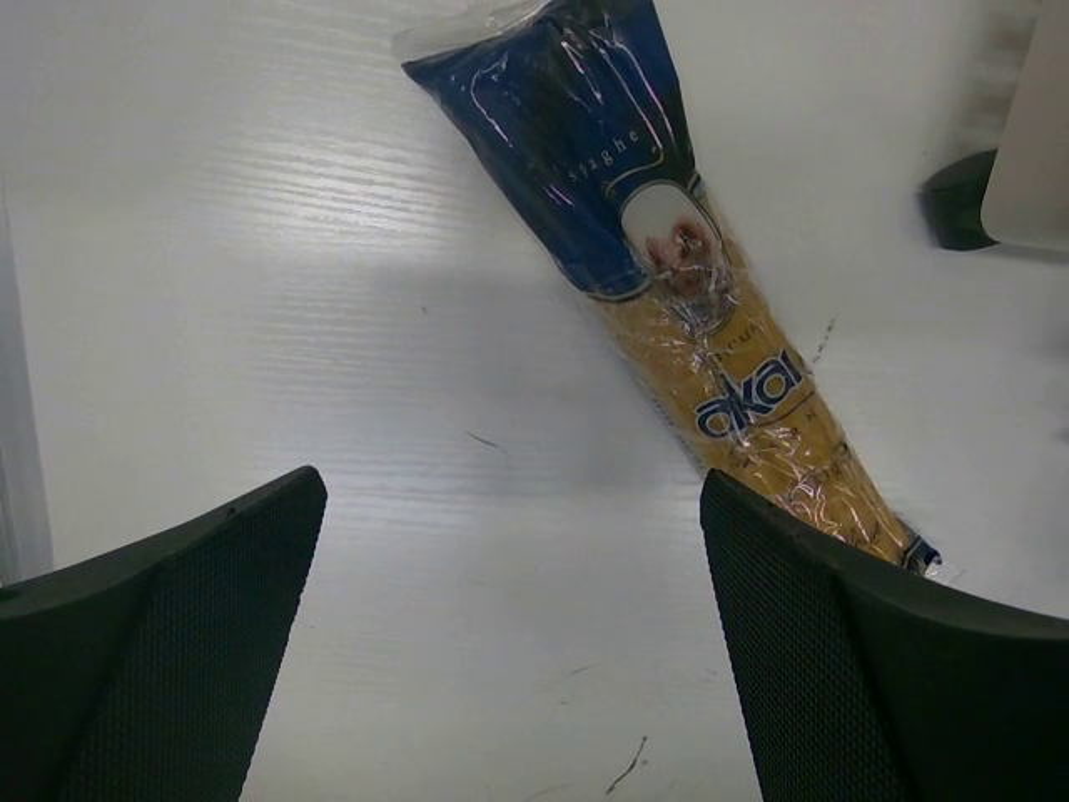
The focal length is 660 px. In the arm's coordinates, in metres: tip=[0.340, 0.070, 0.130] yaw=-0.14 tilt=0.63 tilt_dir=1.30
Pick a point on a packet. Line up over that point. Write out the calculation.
Packet: at (562, 96)
Going straight down, the gripper lands at: (493, 371)
Gap right in the picture ≈ 0.020 m
Gap up in the picture ≈ 0.095 m
Picture right, in the arm's axes = (cos(yaw), sin(yaw)) = (cos(-0.14), sin(-0.14)) = (0.990, -0.140)
Picture up, in the arm's axes = (-sin(yaw), cos(yaw)) = (0.140, 0.990)
Move = gap right × picture right + gap up × picture up = 0.020 × (0.990, -0.140) + 0.095 × (0.140, 0.990) = (0.033, 0.091) m
New position = tip + move = (0.340, 0.070) + (0.033, 0.091) = (0.373, 0.161) m
Distance to move = √(0.033² + 0.091²) = 0.097 m
Lined up before the move (within 0.02 m)? 0.097 ≥ 0.02, so no
